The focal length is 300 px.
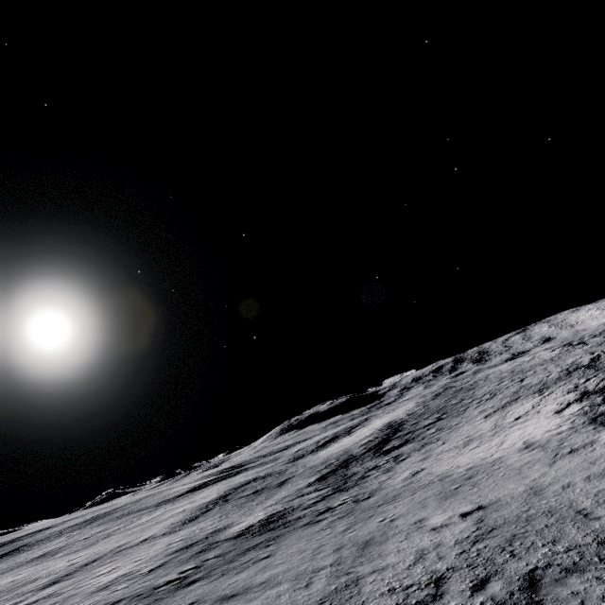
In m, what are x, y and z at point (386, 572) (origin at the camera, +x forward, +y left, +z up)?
(8.85, -2.45, -7.90)

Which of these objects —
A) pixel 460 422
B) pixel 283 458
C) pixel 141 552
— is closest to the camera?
pixel 141 552

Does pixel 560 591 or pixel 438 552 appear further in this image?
pixel 438 552

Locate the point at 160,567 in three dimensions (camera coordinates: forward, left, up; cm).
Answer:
(1572, 739, -1378)

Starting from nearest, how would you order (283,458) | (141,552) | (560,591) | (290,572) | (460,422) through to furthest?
(560,591) → (290,572) → (141,552) → (460,422) → (283,458)

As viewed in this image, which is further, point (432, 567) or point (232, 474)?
point (232, 474)

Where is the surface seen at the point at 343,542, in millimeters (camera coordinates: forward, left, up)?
(11844, -1610, -9382)

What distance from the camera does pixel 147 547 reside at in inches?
836

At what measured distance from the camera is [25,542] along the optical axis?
51.2m

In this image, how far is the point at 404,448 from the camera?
25.5 m

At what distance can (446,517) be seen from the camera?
11.0 meters

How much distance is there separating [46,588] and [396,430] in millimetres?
30255

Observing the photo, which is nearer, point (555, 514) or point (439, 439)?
point (555, 514)

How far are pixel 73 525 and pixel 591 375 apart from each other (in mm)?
77217

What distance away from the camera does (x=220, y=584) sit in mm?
11414

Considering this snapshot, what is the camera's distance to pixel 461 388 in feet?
145

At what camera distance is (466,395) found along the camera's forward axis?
119ft

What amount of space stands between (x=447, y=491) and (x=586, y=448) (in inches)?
231

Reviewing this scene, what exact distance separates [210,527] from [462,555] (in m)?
18.8

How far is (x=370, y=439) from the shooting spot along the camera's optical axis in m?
34.2

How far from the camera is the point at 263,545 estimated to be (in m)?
14.2

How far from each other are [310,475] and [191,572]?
16.5 m

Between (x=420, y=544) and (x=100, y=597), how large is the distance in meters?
15.0
